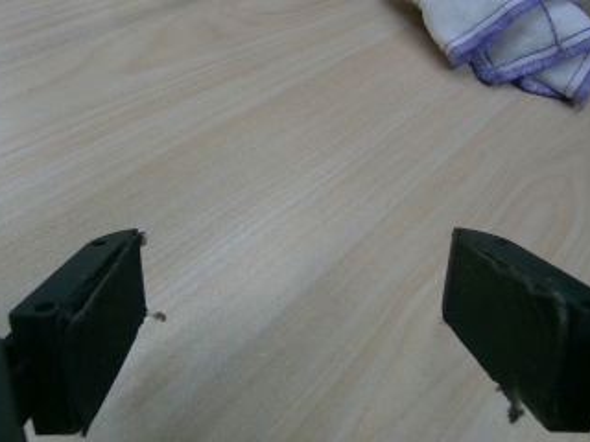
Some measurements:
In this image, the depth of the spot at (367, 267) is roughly 0.15 m.
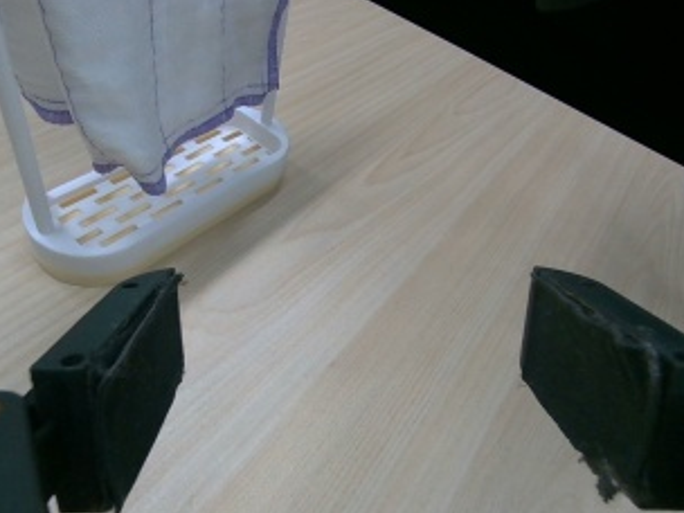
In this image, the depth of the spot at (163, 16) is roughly 0.18 m.
